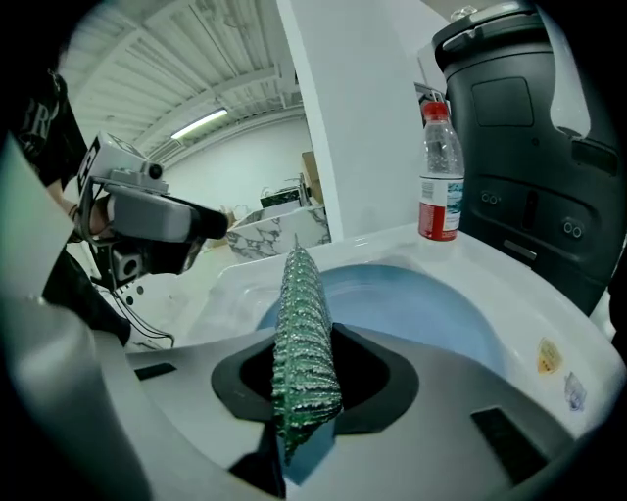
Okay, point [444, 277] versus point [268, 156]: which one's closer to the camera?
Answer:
Point [444, 277] is nearer the lens.
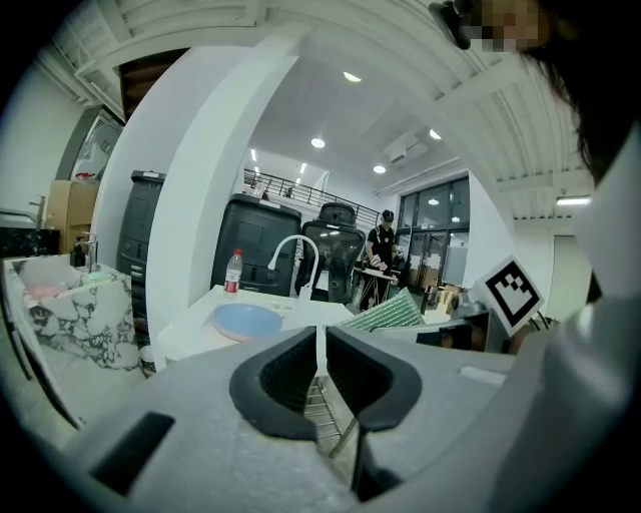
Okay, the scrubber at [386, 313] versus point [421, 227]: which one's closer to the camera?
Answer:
The scrubber at [386, 313] is nearer the lens.
